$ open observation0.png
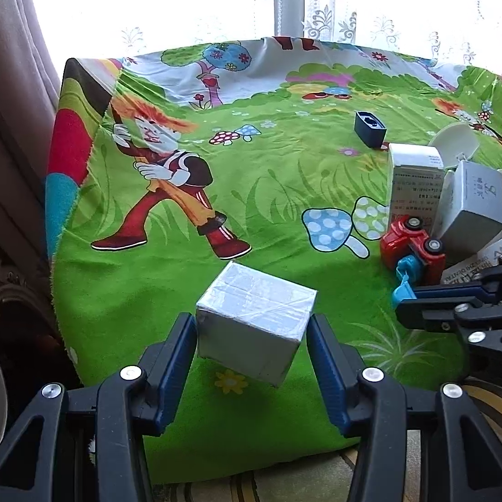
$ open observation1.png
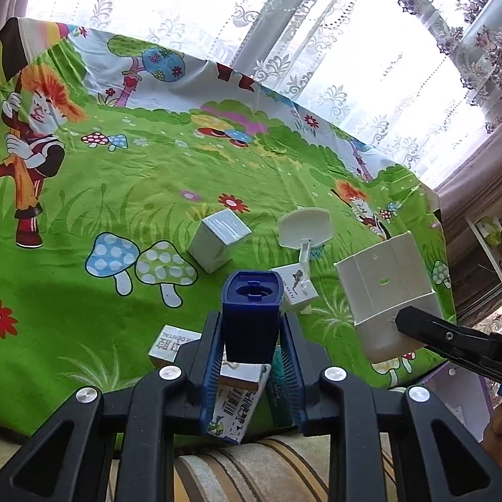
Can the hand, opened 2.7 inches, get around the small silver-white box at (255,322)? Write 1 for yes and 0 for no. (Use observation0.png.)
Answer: 1
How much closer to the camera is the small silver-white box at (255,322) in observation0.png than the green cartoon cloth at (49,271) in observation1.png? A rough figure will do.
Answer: 3 inches
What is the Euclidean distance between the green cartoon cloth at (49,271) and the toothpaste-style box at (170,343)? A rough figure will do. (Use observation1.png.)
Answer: 5 inches
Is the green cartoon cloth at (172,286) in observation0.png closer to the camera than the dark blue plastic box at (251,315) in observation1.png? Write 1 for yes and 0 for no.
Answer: 0
